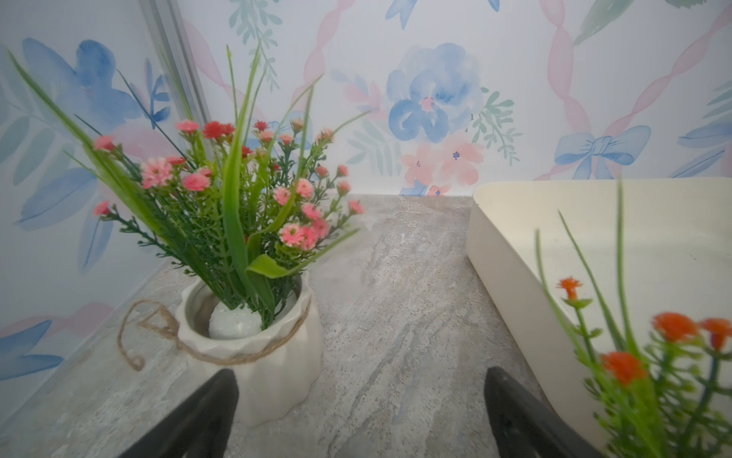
### Describe the move, relative to the hand, that would put the fingertips at the white ribbed pot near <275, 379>.
0.054 m left, 0.062 m down and 0.043 m forward

### Distance and direction, both horizontal and vertical, from the gripper's aim to the potted gypsophila near <245, 212>?
0.060 m left and 0.037 m up

### how far do I still have to push forward to be even with the potted gypsophila near <245, 212>
0.061 m

